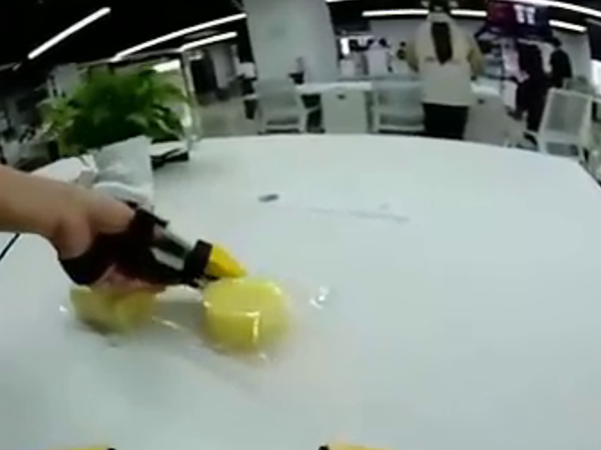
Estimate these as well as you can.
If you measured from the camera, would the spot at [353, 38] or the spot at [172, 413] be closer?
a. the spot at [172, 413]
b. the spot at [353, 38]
a
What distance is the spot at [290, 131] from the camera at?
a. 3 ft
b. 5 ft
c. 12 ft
c
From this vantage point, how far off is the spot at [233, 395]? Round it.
1 ft
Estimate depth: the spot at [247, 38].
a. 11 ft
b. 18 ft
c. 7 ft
b
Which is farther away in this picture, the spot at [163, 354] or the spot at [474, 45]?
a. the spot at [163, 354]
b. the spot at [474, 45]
b
